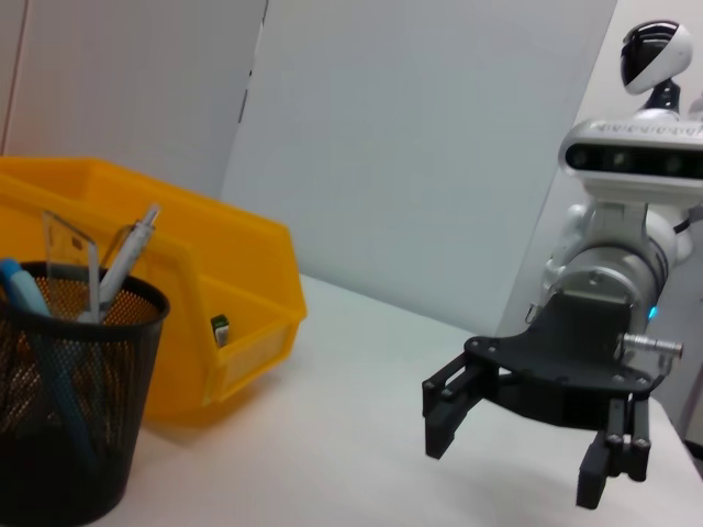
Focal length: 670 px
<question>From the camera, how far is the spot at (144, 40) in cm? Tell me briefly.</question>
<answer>Around 63.2 centimeters.</answer>
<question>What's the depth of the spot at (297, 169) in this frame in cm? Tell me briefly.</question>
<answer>87.5 centimeters from the camera.</answer>
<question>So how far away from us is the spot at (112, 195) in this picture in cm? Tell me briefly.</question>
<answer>It's 55.5 centimeters away.</answer>
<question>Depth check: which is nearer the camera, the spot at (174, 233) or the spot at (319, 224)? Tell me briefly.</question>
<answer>I'd say the spot at (174, 233).</answer>
